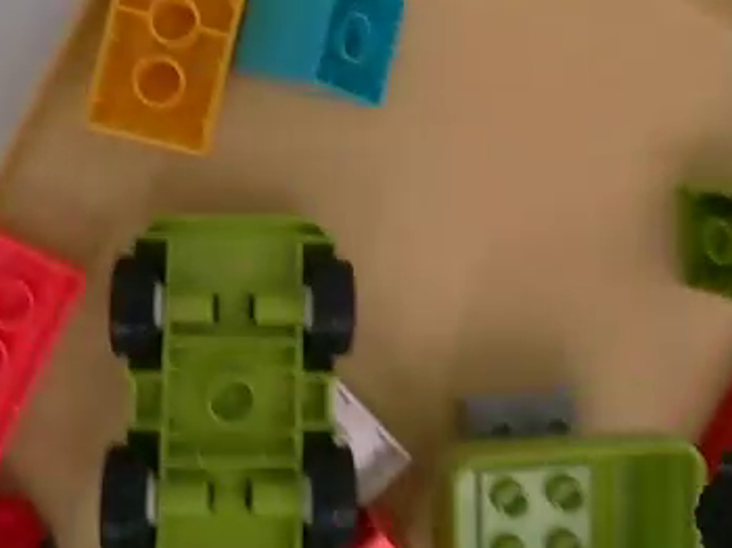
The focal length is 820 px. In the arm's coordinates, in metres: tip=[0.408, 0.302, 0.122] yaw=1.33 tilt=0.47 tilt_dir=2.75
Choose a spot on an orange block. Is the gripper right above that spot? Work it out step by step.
Orange block: at (157, 82)
Where the gripper would land: (274, 340)
Offset right in the picture ~ -0.030 m
Offset up in the picture ~ 0.068 m
Picture right, in the arm's axes = (cos(yaw), sin(yaw)) = (cos(1.33), sin(1.33)) = (0.238, 0.971)
Picture up, in the arm's axes = (-sin(yaw), cos(yaw)) = (-0.971, 0.238)
Move = offset right * picture right + offset up * picture up = -0.030 * (0.238, 0.971) + 0.068 * (-0.971, 0.238) = (-0.073, -0.013) m
Target = tip + move = (0.408, 0.302) + (-0.073, -0.013) = (0.335, 0.289) m
Distance to move = sqrt((-0.073)**2 + (-0.013)**2) = 0.074 m
Lined up (within 0.02 m)? 0.074 >= 0.02, so no
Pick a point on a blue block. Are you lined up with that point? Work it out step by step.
Blue block: at (321, 24)
Where the gripper would land: (274, 340)
Offset right in the picture ~ 0.012 m
Offset up in the picture ~ 0.080 m
Picture right, in the arm's axes = (cos(yaw), sin(yaw)) = (cos(1.33), sin(1.33)) = (0.238, 0.971)
Picture up, in the arm's axes = (-sin(yaw), cos(yaw)) = (-0.971, 0.238)
Move = offset right * picture right + offset up * picture up = 0.012 * (0.238, 0.971) + 0.080 * (-0.971, 0.238) = (-0.075, 0.031) m
Target = tip + move = (0.408, 0.302) + (-0.075, 0.031) = (0.333, 0.333) m
Distance to move = sqrt((-0.075)**2 + 0.031**2) = 0.081 m
Lined up (within 0.02 m)? 0.081 >= 0.02, so no
